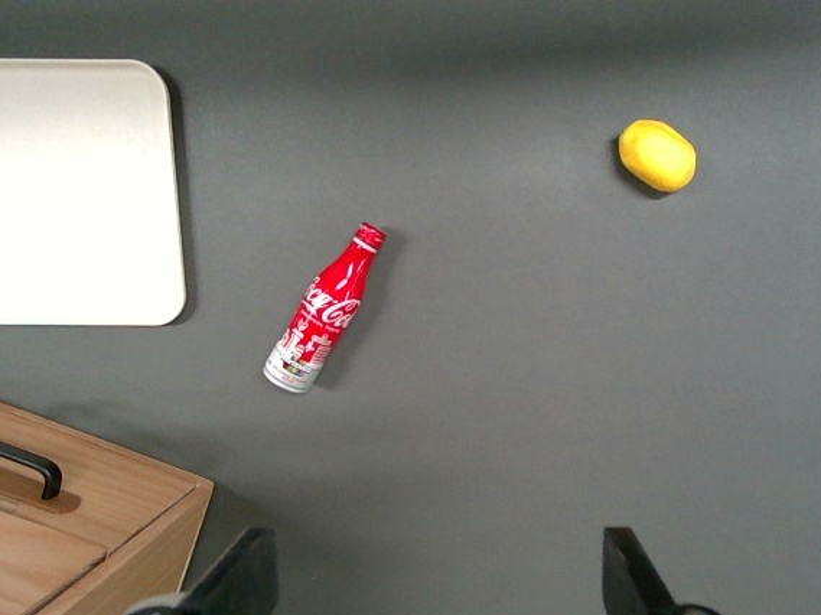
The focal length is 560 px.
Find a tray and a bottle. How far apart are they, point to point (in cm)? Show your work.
Tray: pixel (78, 189), depth ≈ 58.3 cm
Bottle: pixel (323, 312), depth ≈ 54.5 cm
Offset across the image ≈ 30.2 cm
Depth offset = 58.3 - 54.5 = 3.8 cm
Total distance = √(offset across the image² + depth offset²) = √(30.2² + 3.8²) = 30.4 cm
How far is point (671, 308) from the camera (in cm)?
60.1
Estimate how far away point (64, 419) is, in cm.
62.2
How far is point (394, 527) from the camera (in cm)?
64.0
